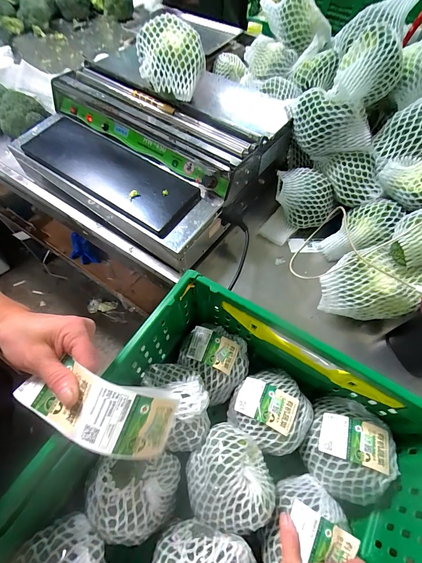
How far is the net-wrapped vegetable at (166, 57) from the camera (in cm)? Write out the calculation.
Opposite edges: (173, 13), (174, 97)
Actual span ~ 15.4 cm
Span in pixels = sqrt((174 - 173)**2 + (97 - 13)**2) = 84 px
Focal length ~ 270 px
Depth = focal length * actual span / span in pixels = 270 * 15.4 / 84 = 49.5 cm
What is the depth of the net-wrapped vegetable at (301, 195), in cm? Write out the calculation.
Opposite edges: (305, 168), (305, 229)
Actual span ~ 13.6 cm
Span in pixels = 229 - 168 = 61 px
Depth = focal length * actual span / span in pixels = 270 * 13.6 / 61 = 60.2 cm
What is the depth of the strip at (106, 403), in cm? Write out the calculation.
Opposite edges: (16, 388), (167, 440)
Actual span ~ 15.0 cm
Span in pixels = sqrt((167 - 16)**2 + (440 - 388)**2) = 160 px
Depth = focal length * actual span / span in pixels = 270 * 15.0 / 160 = 25.3 cm
